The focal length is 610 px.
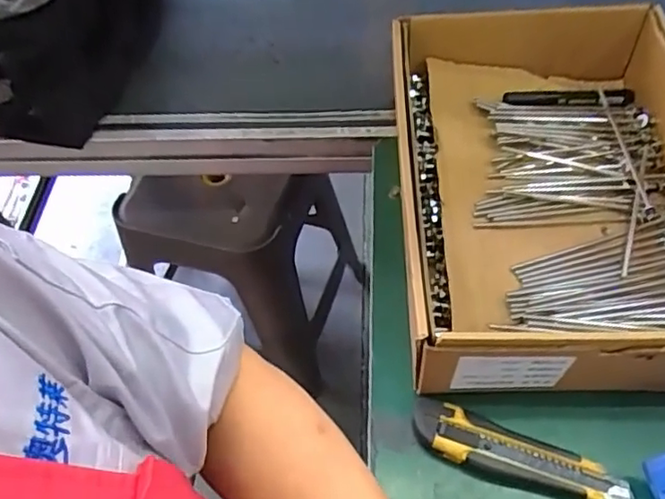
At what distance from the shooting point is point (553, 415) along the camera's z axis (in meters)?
0.481

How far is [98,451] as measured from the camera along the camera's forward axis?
0.727 feet

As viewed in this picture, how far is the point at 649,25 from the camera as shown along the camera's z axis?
1.988ft

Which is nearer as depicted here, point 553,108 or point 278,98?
point 553,108

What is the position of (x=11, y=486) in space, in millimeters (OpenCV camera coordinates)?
(-101, 75, 189)

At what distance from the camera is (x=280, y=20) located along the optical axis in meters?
0.904

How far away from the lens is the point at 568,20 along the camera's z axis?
2.026 ft

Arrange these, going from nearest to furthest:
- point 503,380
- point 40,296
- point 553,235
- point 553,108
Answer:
point 40,296 → point 503,380 → point 553,235 → point 553,108

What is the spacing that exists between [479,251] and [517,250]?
0.033 m

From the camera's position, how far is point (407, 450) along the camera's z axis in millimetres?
463

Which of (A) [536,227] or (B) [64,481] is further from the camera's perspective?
(A) [536,227]

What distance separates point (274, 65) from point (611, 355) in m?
0.572

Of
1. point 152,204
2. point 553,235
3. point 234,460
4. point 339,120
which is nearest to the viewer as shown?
point 234,460

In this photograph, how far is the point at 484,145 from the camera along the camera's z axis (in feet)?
1.914

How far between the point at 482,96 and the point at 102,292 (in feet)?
1.512

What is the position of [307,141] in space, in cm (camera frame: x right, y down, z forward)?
(-2.7, -12.0, 68.6)

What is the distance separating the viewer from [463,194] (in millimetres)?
549

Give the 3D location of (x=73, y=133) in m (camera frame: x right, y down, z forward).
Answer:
(-0.295, -0.132, 0.698)

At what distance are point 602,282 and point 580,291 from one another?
0.077 feet

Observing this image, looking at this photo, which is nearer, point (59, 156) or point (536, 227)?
point (536, 227)

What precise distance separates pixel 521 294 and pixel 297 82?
450 mm

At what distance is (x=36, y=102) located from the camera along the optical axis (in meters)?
0.673

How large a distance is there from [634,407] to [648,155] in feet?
0.807
